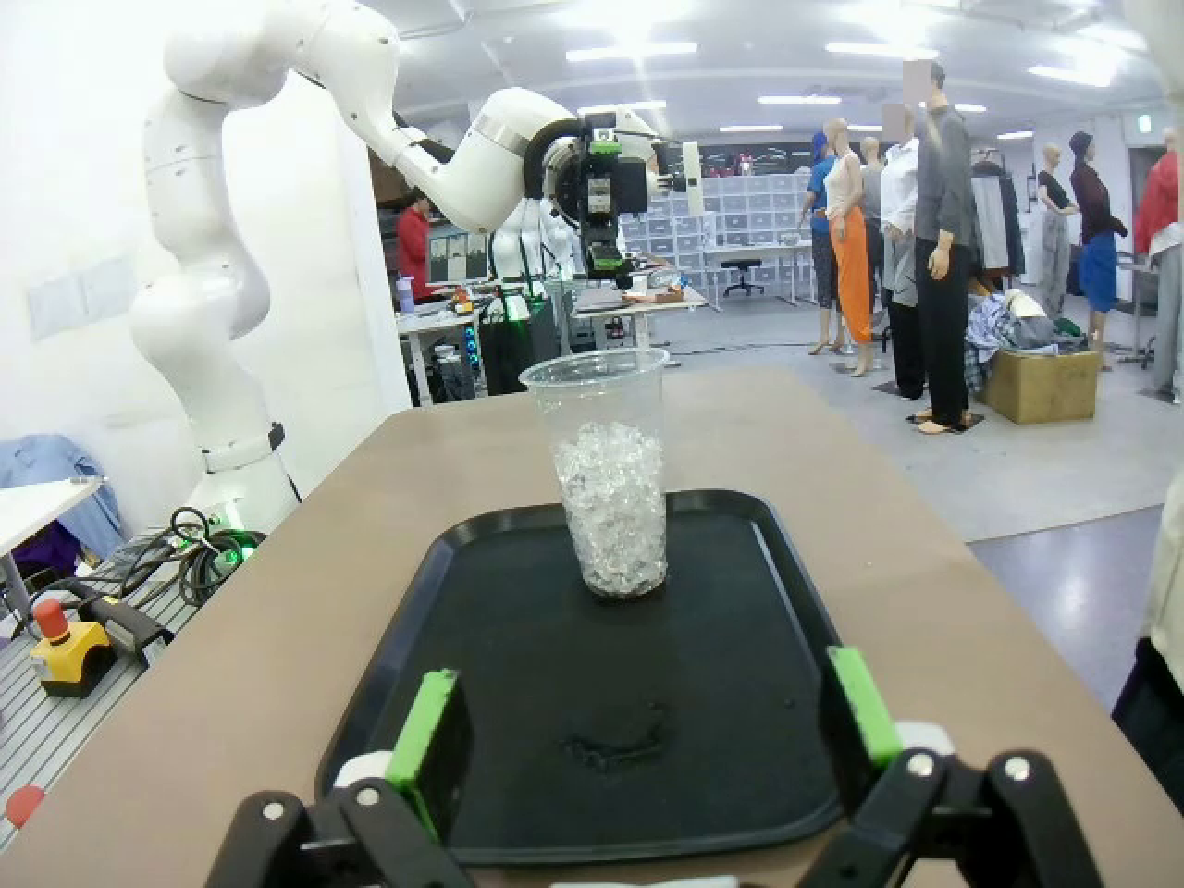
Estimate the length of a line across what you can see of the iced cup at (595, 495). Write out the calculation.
Physical size ≈ 14.8 cm
Edge pixels: (595, 352), (595, 592)
Apparent size = 592 − 352 = 240 px
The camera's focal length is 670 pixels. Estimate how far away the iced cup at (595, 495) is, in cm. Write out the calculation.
Depth = focal length × physical size / apparent size = 670 × 14.8 / 240 = 41.3 cm
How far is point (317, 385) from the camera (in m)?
1.894
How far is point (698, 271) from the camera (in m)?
5.443
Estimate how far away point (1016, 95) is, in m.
4.437
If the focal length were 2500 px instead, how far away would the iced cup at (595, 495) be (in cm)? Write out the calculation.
Depth = focal length × physical size / apparent size = 2500 × 14.8 / 240 = 154.2 cm
